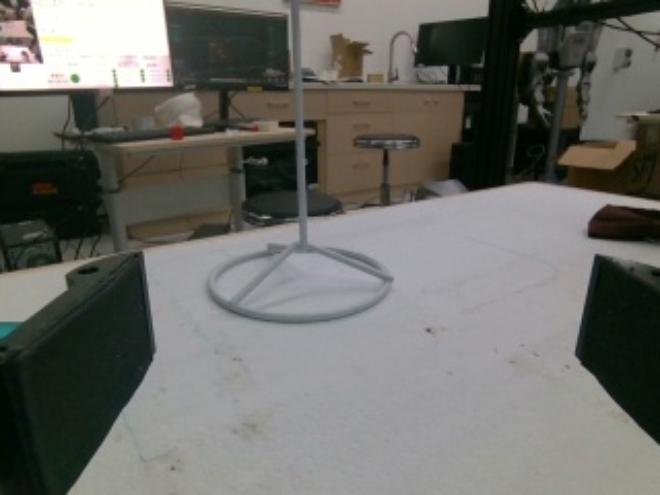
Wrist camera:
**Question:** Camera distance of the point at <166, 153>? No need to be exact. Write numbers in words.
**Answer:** One hundred thirty-five centimetres.

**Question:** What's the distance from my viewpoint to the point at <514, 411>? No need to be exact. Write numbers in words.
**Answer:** Twenty centimetres.

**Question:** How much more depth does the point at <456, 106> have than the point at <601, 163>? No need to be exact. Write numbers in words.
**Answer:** One hundred thirty-seven centimetres.

